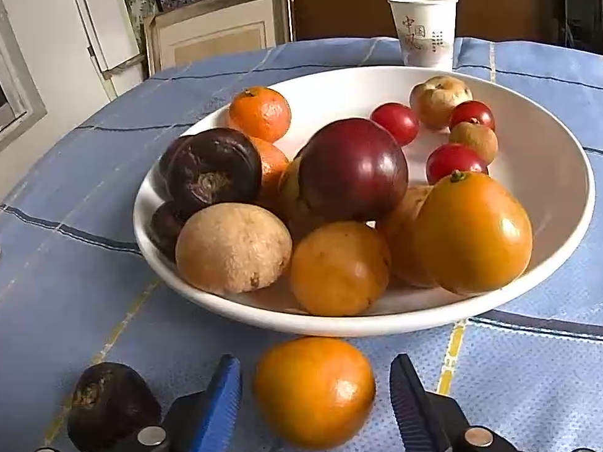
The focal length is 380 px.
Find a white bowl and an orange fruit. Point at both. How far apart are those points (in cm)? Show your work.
White bowl: at (543, 165), depth: about 18.5 cm
Orange fruit: at (313, 386), depth: about 10.6 cm
Difference in the image plane: about 16.0 cm
Depth difference = 18.5 - 10.6 = 7.9 cm
Total distance = sqrt(difference in the image plane^2 + depth difference^2) = sqrt(16.0^2 + 7.9^2) = 17.8 cm
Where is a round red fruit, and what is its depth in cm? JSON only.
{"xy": [470, 109], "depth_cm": 21.0}
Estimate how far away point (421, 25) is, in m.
0.311
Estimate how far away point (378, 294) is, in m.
0.131
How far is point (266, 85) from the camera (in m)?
0.404
